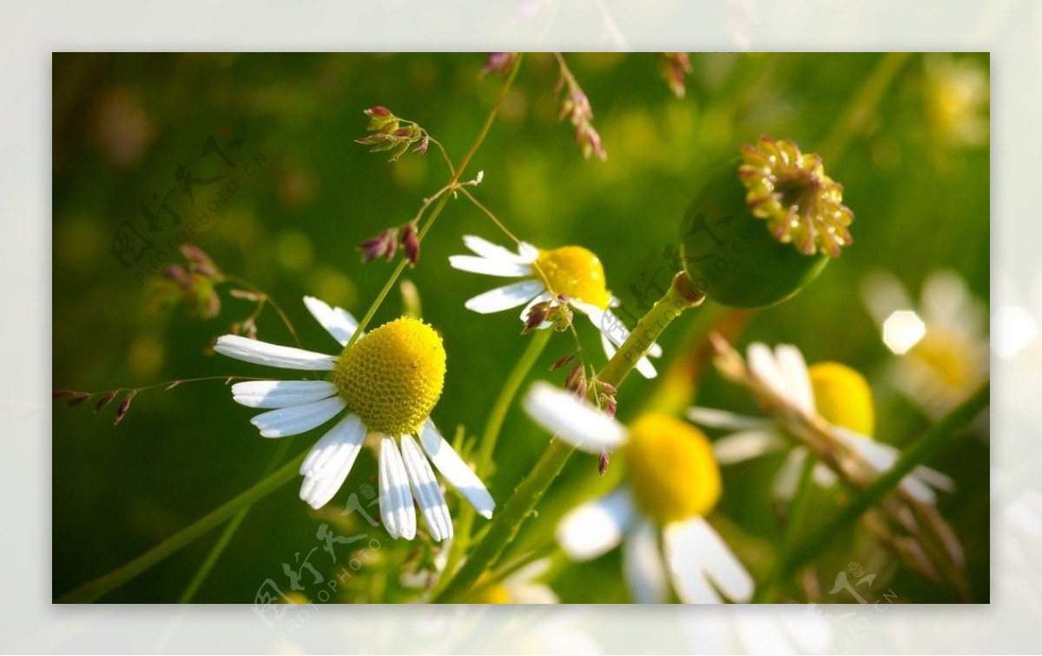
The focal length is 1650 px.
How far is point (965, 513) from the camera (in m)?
0.13
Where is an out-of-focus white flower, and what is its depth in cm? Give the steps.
Pixel: (821, 400)
Endpoints: (692, 409), (952, 482)
Size in the image = sqrt((952 - 692)^2 + (482 - 409)^2) = 270 px
Physical size ≈ 2.2 cm
Depth = focal length * physical size / size in the image = 1650 * 2.2 / 270 = 13.4 cm
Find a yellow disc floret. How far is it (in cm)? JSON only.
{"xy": [392, 375], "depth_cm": 12.0}
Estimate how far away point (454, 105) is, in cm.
13.2
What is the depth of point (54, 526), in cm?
13.2
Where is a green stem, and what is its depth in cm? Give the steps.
Pixel: (561, 448)
Endpoints: (445, 602), (689, 280)
Size in the image = sqrt((689 - 445)^2 + (602 - 280)^2) = 404 px
Physical size ≈ 2.9 cm
Depth = focal length * physical size / size in the image = 1650 * 2.9 / 404 = 11.8 cm
